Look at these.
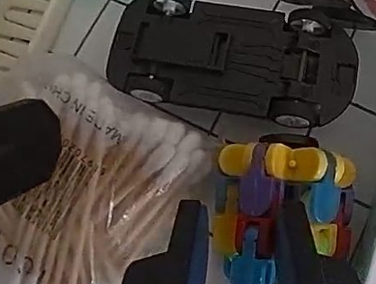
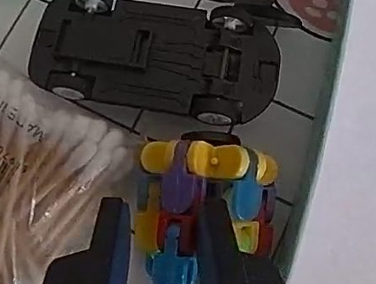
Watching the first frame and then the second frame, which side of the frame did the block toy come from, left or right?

right

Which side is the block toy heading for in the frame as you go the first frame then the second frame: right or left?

left

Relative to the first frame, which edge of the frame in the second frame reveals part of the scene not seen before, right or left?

right

